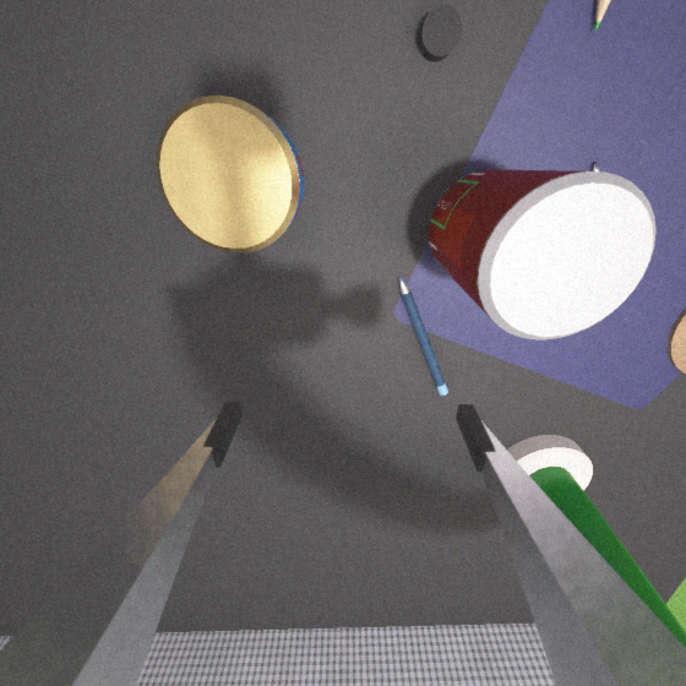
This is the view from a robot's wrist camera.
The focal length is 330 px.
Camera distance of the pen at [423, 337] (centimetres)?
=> 27.3 cm or so.
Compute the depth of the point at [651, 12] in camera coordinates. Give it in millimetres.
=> About 185 mm.
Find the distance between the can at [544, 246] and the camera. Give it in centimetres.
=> 13.9 cm from the camera.
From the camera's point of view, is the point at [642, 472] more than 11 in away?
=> yes
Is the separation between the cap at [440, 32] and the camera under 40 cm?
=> yes
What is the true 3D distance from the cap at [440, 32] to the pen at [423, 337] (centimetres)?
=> roughly 19.0 cm
